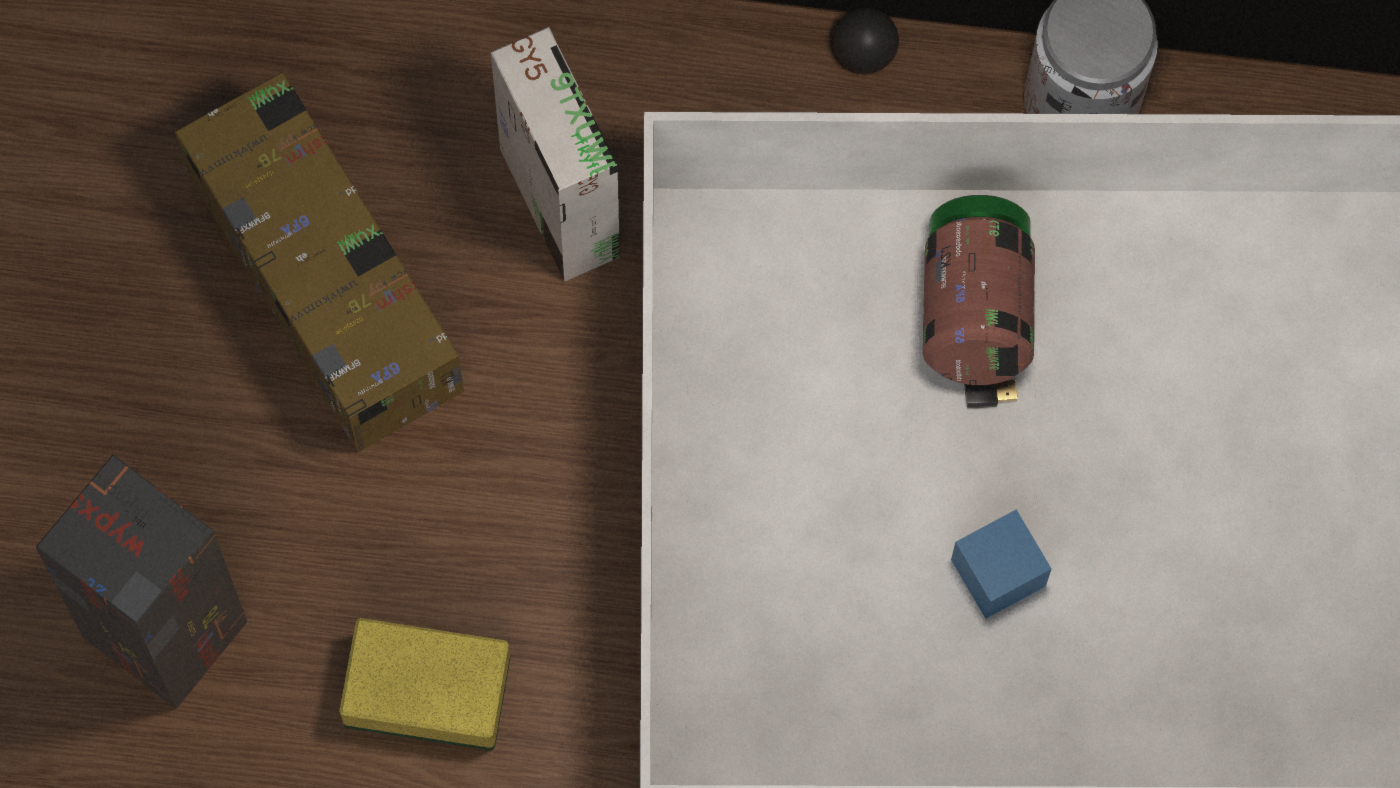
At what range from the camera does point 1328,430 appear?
8.550 feet

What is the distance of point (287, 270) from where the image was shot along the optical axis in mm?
2556

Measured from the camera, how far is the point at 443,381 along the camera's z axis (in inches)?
101.17

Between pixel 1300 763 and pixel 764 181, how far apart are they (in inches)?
18.43

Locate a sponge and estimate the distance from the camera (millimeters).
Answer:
(425, 684), 2522 millimeters

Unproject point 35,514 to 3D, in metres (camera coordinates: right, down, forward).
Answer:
(-0.391, 0.071, 2.587)

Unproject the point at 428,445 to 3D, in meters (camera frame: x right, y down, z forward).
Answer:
(-0.160, 0.030, 2.602)

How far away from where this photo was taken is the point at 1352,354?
2620mm

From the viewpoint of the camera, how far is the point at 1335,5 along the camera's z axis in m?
2.791

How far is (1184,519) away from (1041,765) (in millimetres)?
172

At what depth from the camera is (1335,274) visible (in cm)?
263.5

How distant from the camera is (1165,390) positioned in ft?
8.571

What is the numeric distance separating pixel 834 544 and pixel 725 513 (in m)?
0.067

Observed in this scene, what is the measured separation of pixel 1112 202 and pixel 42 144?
0.646 metres

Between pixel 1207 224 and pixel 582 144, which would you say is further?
pixel 1207 224

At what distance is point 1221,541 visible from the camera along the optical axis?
8.483 ft
